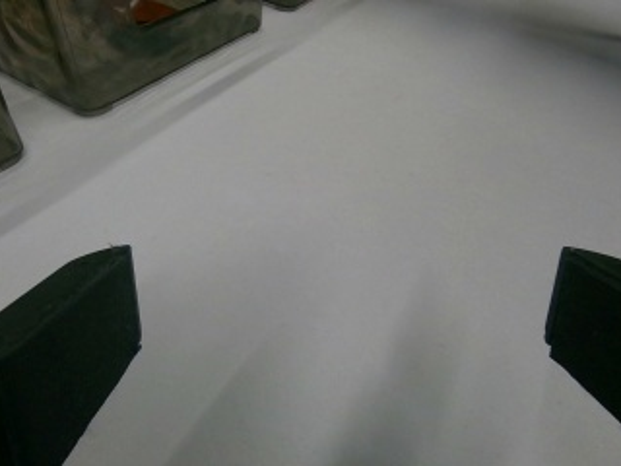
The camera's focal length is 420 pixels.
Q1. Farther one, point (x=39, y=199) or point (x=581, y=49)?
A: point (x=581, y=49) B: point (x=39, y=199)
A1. A

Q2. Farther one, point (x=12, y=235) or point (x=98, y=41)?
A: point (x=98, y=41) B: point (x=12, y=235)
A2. A

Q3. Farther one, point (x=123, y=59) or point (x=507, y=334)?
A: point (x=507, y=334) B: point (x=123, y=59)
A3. B

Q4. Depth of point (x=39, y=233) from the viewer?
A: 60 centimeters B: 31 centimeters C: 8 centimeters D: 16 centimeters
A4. D

